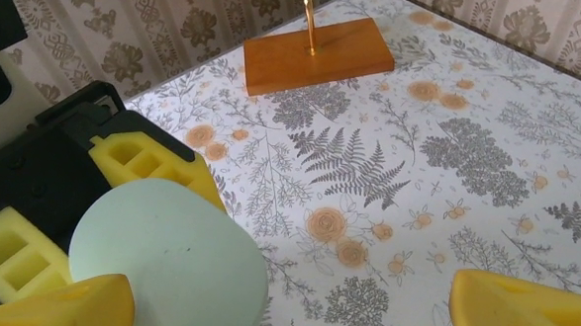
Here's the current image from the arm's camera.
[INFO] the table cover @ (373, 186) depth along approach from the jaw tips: 297 millimeters
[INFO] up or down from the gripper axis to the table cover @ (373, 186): Down
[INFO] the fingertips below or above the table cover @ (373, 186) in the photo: Below
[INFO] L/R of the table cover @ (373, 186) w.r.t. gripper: Right
